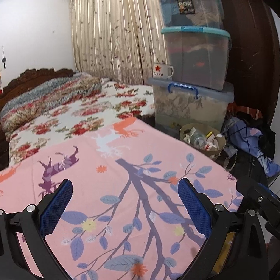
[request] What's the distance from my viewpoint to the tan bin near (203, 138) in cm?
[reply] approximately 46.9 centimetres
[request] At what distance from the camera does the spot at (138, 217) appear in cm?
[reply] approximately 24.5 centimetres
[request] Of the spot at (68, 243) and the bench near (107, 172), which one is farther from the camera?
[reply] the bench near (107, 172)
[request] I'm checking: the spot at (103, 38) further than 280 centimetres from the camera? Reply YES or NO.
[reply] NO
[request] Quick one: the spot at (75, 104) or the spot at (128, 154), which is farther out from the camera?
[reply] the spot at (75, 104)
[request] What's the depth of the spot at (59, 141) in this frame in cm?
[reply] approximately 63.3 centimetres
